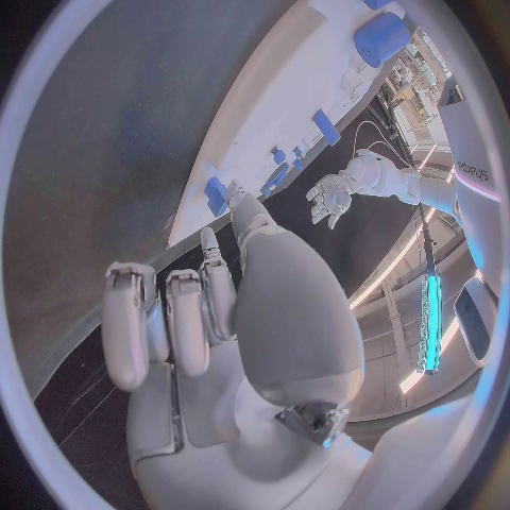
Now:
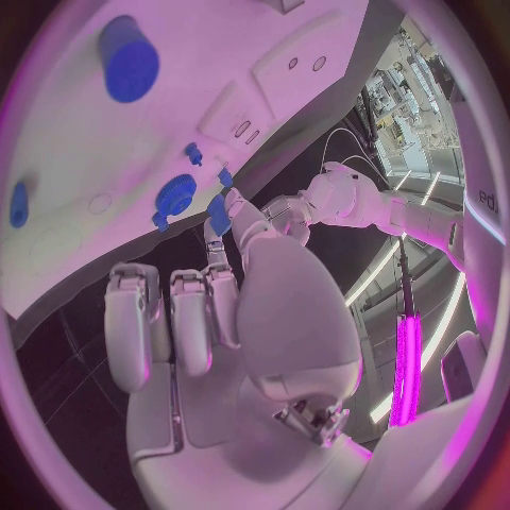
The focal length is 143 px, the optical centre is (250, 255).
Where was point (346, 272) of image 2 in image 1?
[377, 246]
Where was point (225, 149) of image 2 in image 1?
[302, 149]
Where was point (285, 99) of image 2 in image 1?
[335, 119]
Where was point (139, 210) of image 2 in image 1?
[261, 183]
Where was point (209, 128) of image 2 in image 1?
[306, 141]
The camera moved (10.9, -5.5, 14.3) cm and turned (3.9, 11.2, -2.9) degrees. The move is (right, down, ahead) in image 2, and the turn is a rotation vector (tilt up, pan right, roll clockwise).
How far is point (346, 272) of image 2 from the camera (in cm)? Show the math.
Match in image 1: (377, 246)
Lens distortion: too large to triangulate
Depth ≈ 112.0 cm
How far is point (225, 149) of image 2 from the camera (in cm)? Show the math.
Match in image 1: (302, 149)
Lens distortion: too large to triangulate
Depth ≈ 18.1 cm
